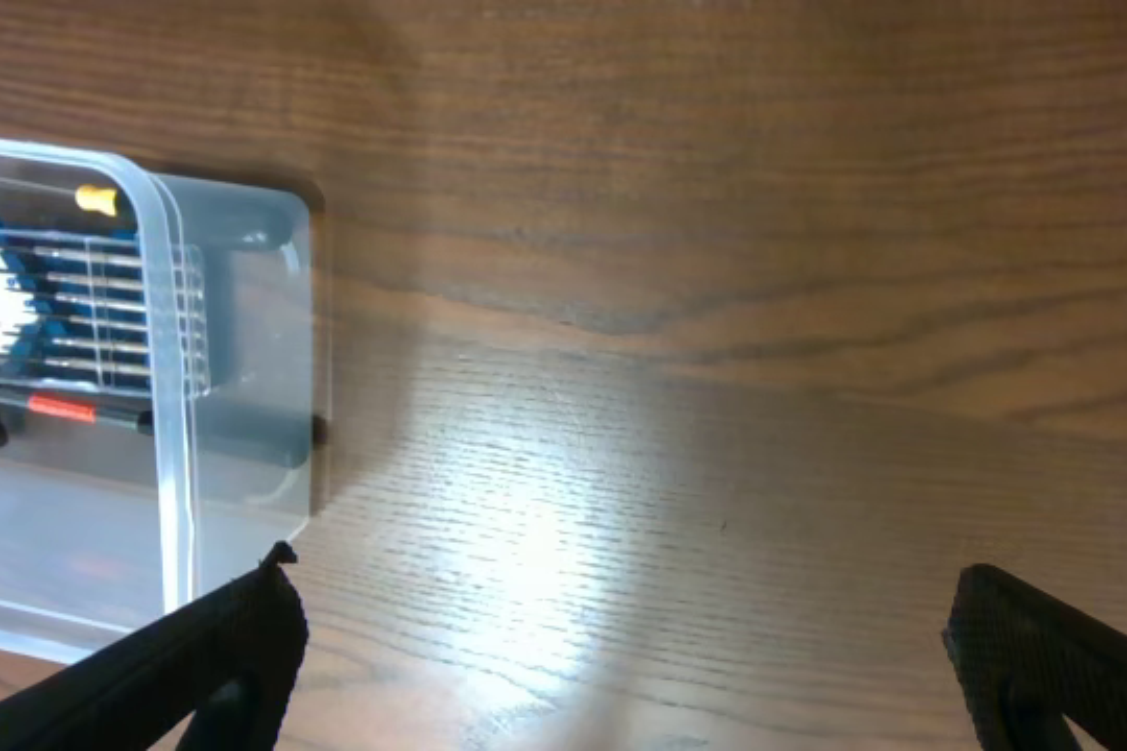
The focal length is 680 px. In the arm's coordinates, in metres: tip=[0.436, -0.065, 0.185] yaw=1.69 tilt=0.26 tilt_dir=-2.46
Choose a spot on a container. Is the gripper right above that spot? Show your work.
Container: at (117, 518)
Going straight down, the gripper lands at: (687, 358)
Offset right in the picture ≈ -0.298 m
Offset up in the picture ≈ -0.097 m
Picture right, in the arm's axes = (cos(yaw), sin(yaw)) = (cos(1.69), sin(1.69)) = (-0.119, 0.993)
Picture up, in the arm's axes = (-sin(yaw), cos(yaw)) = (-0.993, -0.119)
Move = offset right · picture right + offset up · picture up = -0.298 · (-0.119, 0.993) + (-0.097) · (-0.993, -0.119) = (0.132, -0.284) m
Goal = tip + move = (0.436, -0.065) + (0.132, -0.284) = (0.568, -0.349) m
Length of the move = √(0.132² + (-0.284)²) = 0.313 m
Lined up (within 0.02 m)? 0.313 ≥ 0.02, so no
